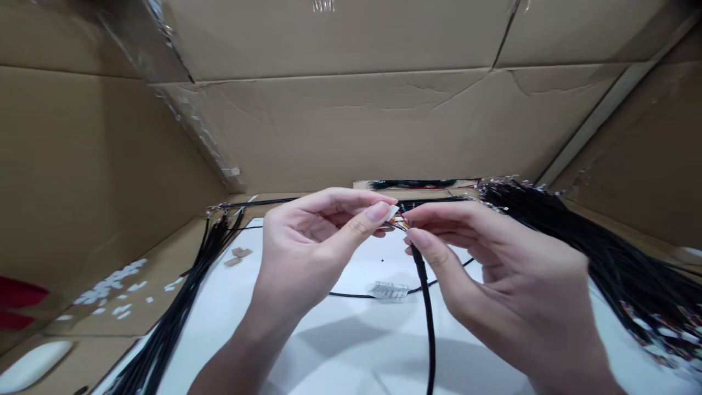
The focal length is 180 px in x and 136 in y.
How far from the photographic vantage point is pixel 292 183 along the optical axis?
0.67m

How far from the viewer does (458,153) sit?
57.7 centimetres

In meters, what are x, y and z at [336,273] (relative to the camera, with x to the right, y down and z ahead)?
(-0.011, 0.054, 0.091)

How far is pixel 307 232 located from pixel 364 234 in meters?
0.04

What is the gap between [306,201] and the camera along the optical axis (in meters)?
0.11

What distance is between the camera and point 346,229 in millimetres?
103

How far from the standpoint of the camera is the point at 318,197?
0.11 m

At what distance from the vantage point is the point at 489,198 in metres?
0.59

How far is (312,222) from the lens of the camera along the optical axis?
0.12m

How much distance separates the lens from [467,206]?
0.308ft

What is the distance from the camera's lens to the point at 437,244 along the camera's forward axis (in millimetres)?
102

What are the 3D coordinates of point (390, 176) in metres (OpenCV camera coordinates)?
(0.122, -0.090, 0.650)

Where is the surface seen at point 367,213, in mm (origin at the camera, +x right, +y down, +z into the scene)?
(6, 15, 110)
